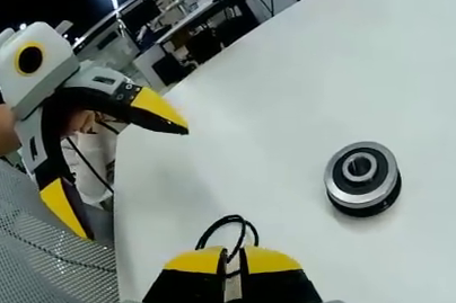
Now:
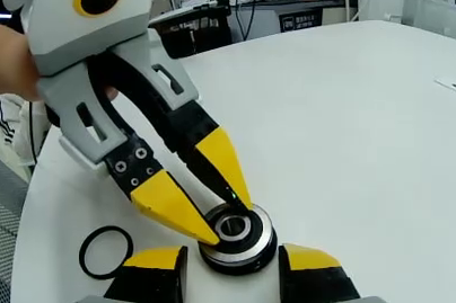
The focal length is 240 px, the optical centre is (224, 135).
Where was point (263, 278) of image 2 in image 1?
[399, 215]
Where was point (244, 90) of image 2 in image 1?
[299, 57]
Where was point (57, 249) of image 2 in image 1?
hidden
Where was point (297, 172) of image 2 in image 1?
[386, 110]
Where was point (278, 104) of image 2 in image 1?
[337, 58]
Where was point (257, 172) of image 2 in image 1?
[351, 121]
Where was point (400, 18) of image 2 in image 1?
out of view
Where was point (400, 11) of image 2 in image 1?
out of view
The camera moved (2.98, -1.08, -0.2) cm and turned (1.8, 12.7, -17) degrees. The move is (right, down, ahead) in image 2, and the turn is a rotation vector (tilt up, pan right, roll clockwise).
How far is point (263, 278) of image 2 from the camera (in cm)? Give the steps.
In image 1: (399, 215)
Lens distortion: too large to triangulate
Depth: about 10.9 cm
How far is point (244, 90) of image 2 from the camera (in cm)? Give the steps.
In image 1: (299, 57)
Lens distortion: too large to triangulate
Depth: about 31.6 cm
